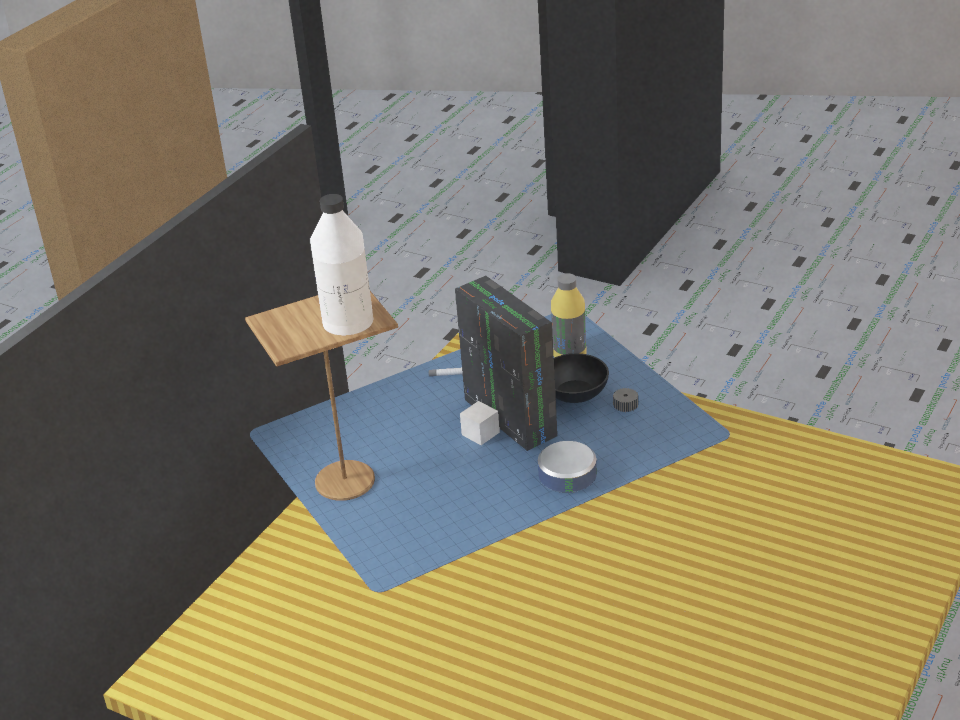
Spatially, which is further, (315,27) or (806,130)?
(806,130)

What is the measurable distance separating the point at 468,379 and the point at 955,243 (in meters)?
2.527

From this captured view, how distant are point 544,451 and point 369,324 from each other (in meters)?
0.342

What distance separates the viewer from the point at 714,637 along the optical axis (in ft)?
6.505

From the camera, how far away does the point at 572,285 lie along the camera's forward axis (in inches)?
95.75

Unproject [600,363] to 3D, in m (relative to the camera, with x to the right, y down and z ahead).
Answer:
(0.189, 0.005, 2.432)

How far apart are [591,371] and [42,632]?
35.97 inches

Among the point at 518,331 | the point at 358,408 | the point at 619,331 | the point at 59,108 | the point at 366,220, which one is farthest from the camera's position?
the point at 366,220

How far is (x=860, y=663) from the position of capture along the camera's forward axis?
193.0cm

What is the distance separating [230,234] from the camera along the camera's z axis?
240.6 centimetres

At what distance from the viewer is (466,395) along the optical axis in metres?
2.424

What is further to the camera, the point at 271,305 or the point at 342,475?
the point at 271,305

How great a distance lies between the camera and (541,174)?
16.354 feet

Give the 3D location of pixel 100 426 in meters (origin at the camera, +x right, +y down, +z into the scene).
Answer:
(-0.548, 0.096, 2.242)

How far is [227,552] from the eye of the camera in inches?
102.72

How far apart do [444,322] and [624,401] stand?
6.479ft

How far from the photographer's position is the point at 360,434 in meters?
2.381

